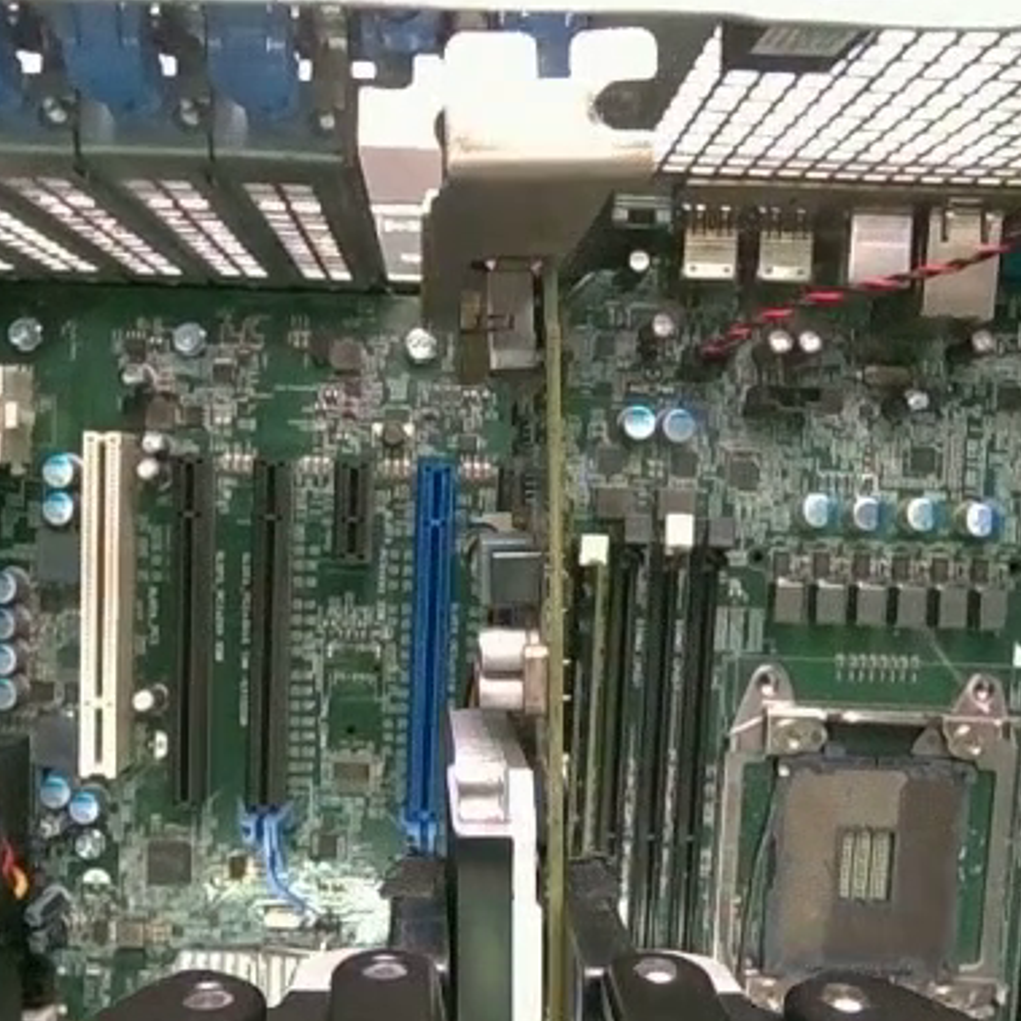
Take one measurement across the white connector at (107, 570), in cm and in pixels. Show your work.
True span ~ 8.4 cm
Edges: (105, 777), (109, 435)
Apparent span = sqrt((109 - 105)**2 + (777 - 435)**2) = 342 px
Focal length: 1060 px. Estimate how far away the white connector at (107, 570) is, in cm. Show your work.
Depth = focal length * true span / apparent span = 1060 * 8.4 / 342 = 26.0 cm
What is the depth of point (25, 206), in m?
0.193
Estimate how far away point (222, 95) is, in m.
0.157
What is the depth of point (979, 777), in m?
0.275
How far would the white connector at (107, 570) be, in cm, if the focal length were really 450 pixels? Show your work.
Depth = focal length * true span / apparent span = 450 * 8.4 / 342 = 11.1 cm
